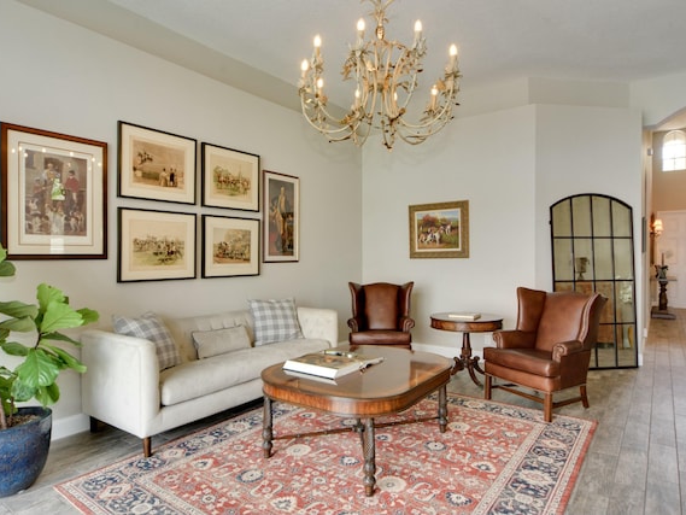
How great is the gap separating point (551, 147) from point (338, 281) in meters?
3.12

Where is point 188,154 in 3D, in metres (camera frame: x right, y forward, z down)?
(-1.46, 4.08, -0.97)

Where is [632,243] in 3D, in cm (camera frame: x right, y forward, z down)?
(341, 515, -17)

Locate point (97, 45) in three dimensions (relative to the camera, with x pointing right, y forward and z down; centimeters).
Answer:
(-194, 340, -167)

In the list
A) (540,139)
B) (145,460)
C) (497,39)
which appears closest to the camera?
(145,460)

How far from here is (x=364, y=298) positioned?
5413mm

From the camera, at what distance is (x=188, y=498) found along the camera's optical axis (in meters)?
2.31

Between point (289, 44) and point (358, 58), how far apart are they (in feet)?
6.32

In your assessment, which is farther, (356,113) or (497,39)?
(497,39)

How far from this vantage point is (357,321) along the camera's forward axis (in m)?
5.10

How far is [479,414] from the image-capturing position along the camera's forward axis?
11.7ft

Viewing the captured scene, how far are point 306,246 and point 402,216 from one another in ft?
4.91

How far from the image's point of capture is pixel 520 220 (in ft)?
17.0

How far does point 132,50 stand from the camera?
3637mm

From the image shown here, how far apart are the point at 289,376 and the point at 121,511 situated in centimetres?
111

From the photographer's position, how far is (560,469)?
2623 millimetres

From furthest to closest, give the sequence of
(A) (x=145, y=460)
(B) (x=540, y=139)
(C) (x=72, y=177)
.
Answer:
(B) (x=540, y=139), (C) (x=72, y=177), (A) (x=145, y=460)

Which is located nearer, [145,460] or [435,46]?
[145,460]

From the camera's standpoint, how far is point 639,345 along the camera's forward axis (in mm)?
5255

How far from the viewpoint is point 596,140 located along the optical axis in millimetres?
5191

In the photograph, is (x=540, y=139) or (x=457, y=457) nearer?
(x=457, y=457)

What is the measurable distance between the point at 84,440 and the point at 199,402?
0.87 m

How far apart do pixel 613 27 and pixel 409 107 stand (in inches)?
102
